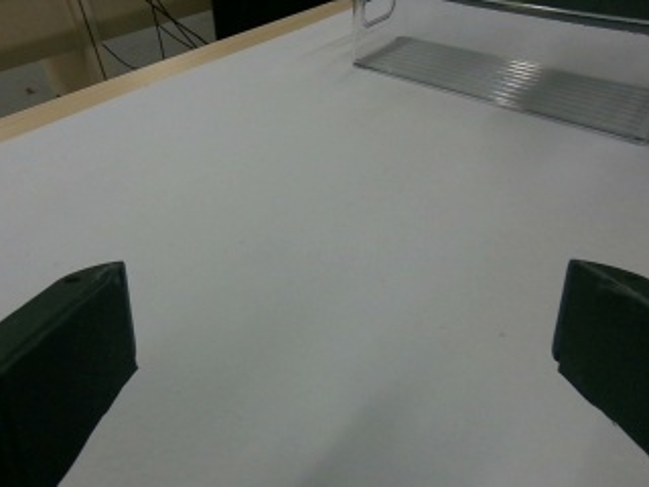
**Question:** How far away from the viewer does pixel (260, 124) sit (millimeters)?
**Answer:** 333mm.

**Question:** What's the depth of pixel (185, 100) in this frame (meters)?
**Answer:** 0.361m.

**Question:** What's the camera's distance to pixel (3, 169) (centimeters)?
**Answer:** 28.3cm.

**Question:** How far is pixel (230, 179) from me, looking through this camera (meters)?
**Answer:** 0.280m.

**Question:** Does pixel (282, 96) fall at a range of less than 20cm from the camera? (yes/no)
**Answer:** No.

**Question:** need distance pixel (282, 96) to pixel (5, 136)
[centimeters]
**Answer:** 21.8cm.

